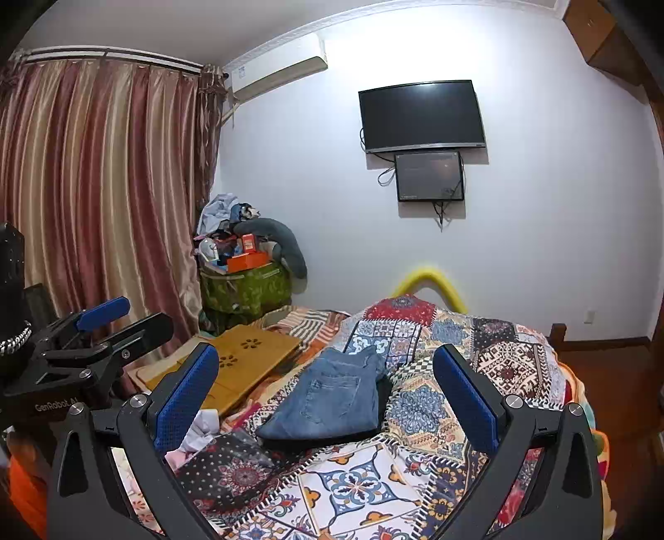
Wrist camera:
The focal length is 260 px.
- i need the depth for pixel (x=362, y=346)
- approximately 767 millimeters
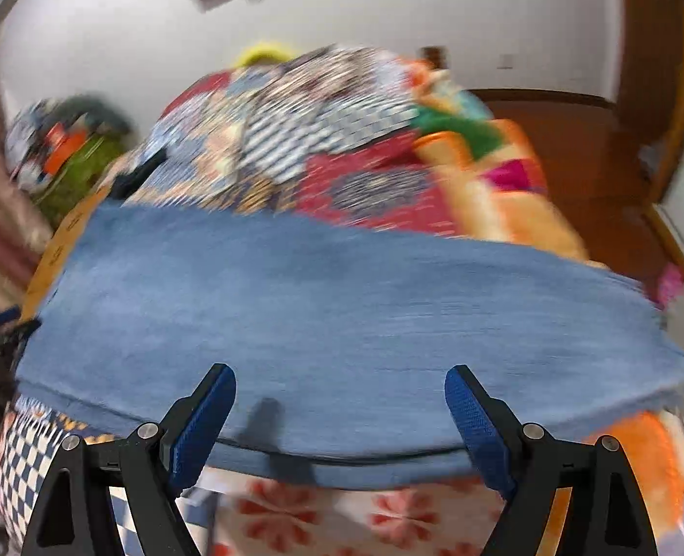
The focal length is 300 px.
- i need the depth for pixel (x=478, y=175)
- approximately 285 millimeters
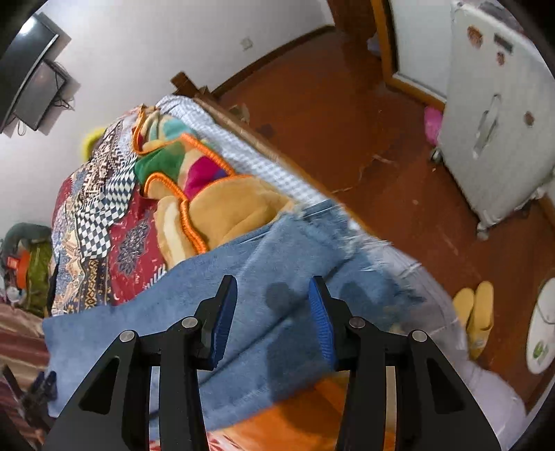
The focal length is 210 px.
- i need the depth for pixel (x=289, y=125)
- approximately 986 millimeters
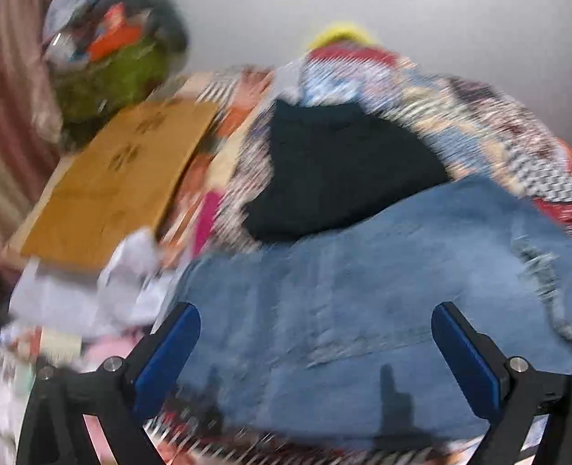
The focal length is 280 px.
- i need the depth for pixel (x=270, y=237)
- approximately 341 millimeters
